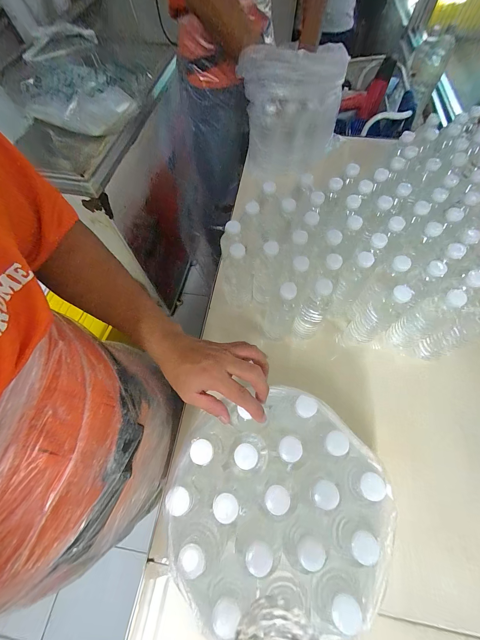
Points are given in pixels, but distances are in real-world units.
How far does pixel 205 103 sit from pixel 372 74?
3.071 feet

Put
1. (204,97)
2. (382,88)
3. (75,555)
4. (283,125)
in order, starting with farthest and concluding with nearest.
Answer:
(382,88) > (204,97) > (283,125) > (75,555)

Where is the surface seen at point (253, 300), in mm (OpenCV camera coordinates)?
(31, -43, 552)

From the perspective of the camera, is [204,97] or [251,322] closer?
[251,322]

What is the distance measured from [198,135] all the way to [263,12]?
1.266 feet

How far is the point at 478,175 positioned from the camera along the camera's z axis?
1.696 feet

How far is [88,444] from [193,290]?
1373mm

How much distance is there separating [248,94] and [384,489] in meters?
0.909

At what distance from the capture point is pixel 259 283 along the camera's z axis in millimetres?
509

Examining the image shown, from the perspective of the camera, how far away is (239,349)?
332 millimetres

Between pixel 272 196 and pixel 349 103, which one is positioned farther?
pixel 349 103

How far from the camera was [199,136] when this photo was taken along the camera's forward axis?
0.955m

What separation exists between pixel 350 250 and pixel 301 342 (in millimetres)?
266

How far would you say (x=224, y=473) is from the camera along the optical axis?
318 millimetres

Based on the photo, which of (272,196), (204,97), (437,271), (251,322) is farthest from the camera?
(204,97)

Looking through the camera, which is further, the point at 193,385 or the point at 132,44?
the point at 132,44

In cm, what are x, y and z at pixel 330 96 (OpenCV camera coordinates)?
(23.2, -57.3, 63.7)

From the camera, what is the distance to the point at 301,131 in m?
0.700

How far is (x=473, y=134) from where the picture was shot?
1.974ft

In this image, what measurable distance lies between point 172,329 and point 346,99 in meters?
1.313

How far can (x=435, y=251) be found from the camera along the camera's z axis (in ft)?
1.617

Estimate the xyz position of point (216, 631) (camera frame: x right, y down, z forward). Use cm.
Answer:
(-2.1, 28.8, 23.0)

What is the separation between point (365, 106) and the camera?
107.8 centimetres
